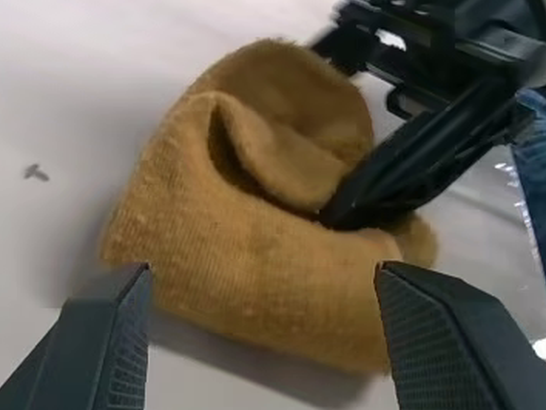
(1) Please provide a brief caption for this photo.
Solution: Robotic grippers handling a brown cloth
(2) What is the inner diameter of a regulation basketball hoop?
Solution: 18 inches (about 46 cm)
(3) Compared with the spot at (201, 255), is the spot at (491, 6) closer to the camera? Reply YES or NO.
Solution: NO
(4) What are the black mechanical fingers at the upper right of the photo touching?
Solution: A brown cloth
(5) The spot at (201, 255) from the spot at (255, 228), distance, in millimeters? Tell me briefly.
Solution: Roughly 17 millimetres.
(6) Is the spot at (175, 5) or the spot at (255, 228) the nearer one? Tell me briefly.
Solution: The spot at (255, 228).
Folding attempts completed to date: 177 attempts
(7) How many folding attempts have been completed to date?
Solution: A total of 177 folding attempts have been completed to date.
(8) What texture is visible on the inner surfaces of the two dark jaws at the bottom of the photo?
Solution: Fine ridges
